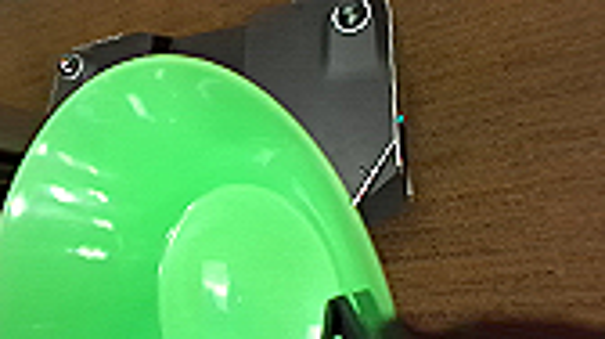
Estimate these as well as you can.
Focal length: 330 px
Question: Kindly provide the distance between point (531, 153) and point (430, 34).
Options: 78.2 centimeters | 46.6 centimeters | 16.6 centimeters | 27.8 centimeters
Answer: 27.8 centimeters

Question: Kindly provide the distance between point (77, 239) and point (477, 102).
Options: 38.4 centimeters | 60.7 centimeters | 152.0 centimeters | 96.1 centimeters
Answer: 60.7 centimeters

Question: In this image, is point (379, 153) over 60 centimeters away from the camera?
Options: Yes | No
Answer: No

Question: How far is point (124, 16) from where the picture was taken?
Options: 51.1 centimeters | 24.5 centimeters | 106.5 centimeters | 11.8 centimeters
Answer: 106.5 centimeters

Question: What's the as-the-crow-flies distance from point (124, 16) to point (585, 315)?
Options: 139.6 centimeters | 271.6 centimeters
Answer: 139.6 centimeters

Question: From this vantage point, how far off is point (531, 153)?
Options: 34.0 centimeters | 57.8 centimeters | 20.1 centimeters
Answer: 57.8 centimeters

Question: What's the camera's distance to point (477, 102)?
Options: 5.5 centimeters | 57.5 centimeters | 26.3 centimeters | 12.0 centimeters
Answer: 57.5 centimeters

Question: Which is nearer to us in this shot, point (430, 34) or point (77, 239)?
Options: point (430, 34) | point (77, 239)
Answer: point (77, 239)

